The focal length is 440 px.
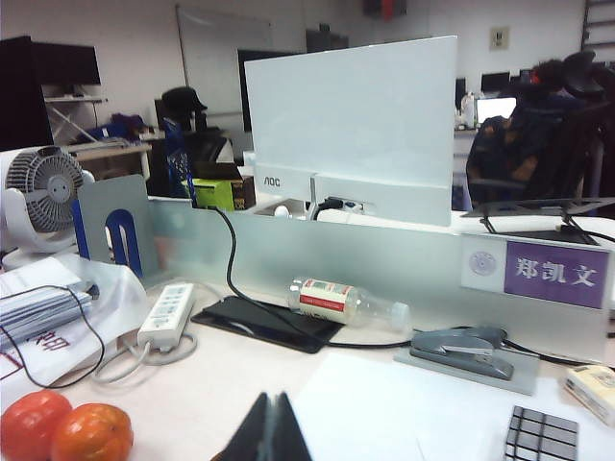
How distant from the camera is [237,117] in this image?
558.3 cm

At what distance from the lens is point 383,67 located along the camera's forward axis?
782 millimetres

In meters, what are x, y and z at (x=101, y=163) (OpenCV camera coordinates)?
(-1.728, -0.534, 3.585)

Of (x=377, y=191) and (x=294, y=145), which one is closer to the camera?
(x=377, y=191)

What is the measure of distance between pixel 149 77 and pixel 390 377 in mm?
4751

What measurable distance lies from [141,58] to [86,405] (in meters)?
4.742

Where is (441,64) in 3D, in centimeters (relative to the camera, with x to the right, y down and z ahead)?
(21.0, -26.9, 71.9)

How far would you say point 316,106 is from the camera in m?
0.911

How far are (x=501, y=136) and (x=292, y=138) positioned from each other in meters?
2.171

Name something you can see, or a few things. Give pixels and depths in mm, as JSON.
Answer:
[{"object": "oranges", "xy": [91, 435], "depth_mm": 437}, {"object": "plastic bottle", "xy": [341, 301], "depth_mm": 719}, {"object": "white power strip", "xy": [165, 313], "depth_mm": 737}, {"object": "grey stapler", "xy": [463, 349], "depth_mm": 601}]

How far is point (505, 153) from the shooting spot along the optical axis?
2.693m

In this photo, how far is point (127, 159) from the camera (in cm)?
377.0

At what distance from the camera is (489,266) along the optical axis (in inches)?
24.95

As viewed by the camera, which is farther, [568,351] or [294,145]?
[294,145]

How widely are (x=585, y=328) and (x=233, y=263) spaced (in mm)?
622

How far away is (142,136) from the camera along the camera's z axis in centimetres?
413.4

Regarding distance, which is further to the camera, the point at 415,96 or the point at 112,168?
the point at 112,168

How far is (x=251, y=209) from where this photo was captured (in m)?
1.258
